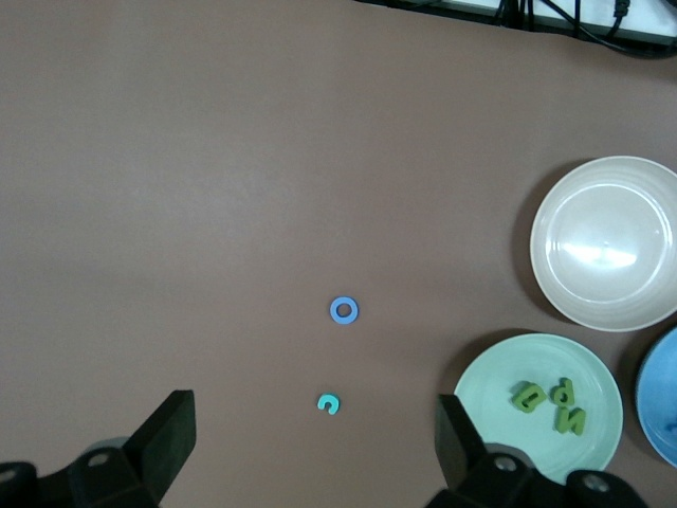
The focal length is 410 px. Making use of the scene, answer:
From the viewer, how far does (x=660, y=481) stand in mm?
493

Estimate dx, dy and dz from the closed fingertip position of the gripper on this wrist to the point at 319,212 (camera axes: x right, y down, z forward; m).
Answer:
(-0.016, -0.117, 0.325)

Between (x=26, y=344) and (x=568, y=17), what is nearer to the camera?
(x=568, y=17)

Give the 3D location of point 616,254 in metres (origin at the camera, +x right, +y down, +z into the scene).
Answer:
(0.322, -0.005, 0.477)

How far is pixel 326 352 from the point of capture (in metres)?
0.498

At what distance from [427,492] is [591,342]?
0.271 metres

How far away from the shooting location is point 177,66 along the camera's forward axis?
484 millimetres

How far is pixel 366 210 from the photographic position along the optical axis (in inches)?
19.18

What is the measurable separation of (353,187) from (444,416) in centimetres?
37.7

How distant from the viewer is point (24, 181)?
19.54 inches

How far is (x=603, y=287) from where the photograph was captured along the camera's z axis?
0.479 meters

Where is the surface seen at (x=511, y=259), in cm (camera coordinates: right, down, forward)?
(20.1, 0.1, 48.5)

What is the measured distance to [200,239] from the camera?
1.622 feet

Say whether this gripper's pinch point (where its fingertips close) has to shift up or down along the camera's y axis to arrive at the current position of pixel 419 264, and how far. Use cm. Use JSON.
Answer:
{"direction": "up", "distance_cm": 5.6}

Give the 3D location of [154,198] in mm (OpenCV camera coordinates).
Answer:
(-226, -73, 493)

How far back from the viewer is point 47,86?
489 mm

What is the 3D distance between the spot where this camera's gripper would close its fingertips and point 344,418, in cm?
36.3

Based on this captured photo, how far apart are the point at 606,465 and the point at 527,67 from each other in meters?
0.486

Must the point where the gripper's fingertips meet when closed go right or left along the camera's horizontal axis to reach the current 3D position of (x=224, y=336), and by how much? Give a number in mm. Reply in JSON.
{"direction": "left", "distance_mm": 133}

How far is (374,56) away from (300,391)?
409mm

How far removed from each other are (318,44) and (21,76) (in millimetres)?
360

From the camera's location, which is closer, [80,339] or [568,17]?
[568,17]

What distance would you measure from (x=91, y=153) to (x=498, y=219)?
495 mm

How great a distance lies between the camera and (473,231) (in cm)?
48.5
